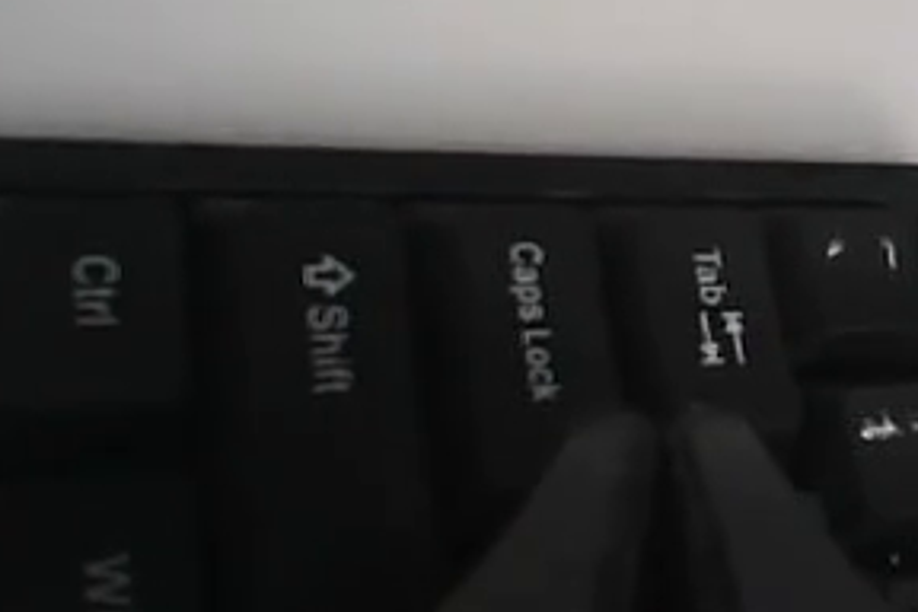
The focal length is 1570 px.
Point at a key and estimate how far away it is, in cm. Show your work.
Pixel: (855, 301)
Edges: (842, 211), (868, 378)
Size in pixels = sqrt((868 - 842)^2 + (378 - 211)^2) = 169 px
Physical size ≈ 1.8 cm
Depth = focal length * physical size / size in pixels = 1570 * 1.8 / 169 = 16.7 cm
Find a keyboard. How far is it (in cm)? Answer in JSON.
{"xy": [90, 451], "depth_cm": 12.3}
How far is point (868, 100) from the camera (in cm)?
20.4
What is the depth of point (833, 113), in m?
0.200
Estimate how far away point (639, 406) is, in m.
0.143
